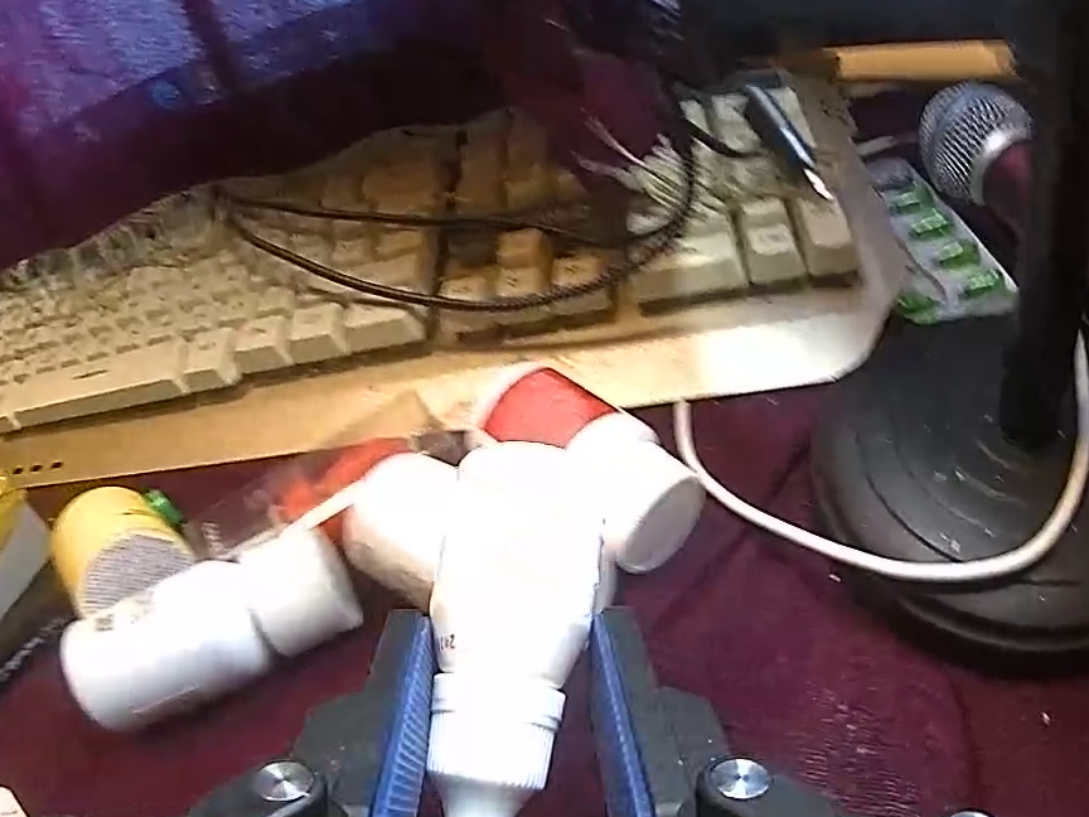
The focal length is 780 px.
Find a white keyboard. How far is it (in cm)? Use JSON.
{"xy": [155, 346], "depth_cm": 29.6}
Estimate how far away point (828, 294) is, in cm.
22.7
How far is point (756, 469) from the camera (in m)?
0.20
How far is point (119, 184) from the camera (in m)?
0.32
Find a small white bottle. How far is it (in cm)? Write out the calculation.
Pixel: (519, 561)
Edges: (435, 632), (575, 663)
Span in pixels = √((575 − 435)² + (663 − 632)²) = 143 px
True span ≈ 2.2 cm
Depth = focal length × true span ÷ span in pixels = 780 × 2.2 ÷ 143 = 12.0 cm
